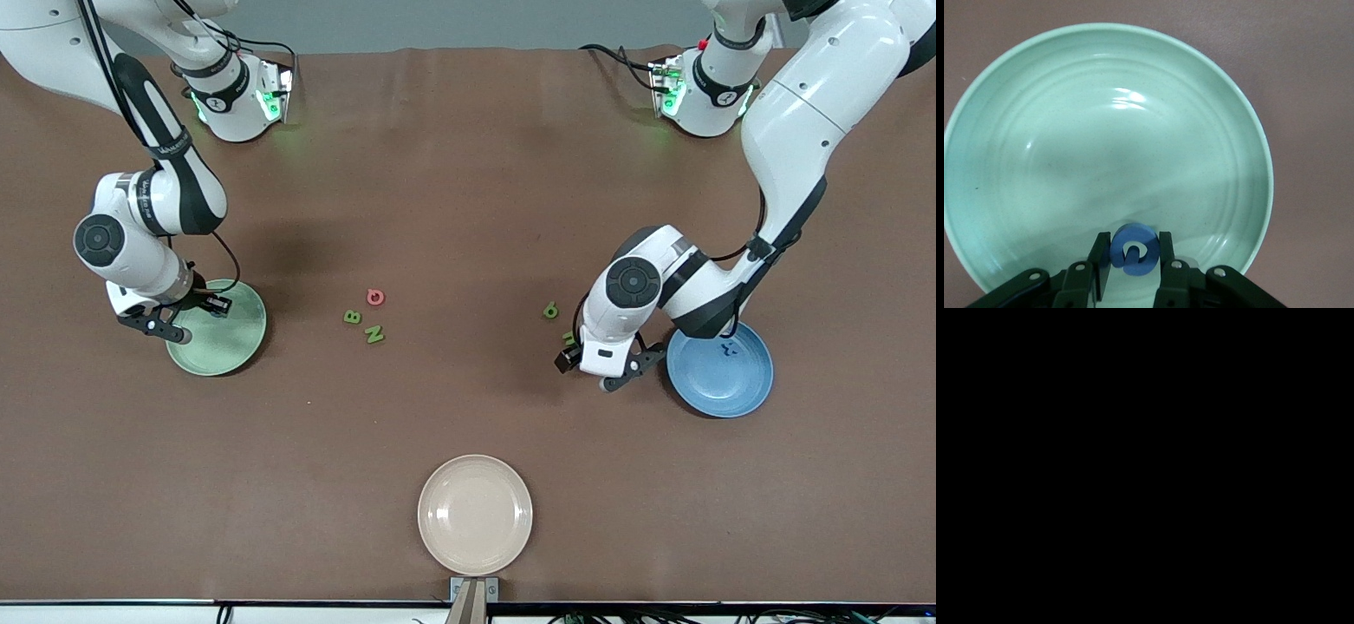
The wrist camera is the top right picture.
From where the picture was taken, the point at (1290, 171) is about 0.174 meters away.
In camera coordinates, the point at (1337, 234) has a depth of 0.184 meters.
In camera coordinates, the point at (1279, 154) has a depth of 0.171 meters.
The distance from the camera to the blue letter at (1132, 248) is 0.144 meters.
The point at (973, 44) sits 0.151 meters from the camera.
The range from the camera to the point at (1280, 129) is 0.168 meters.
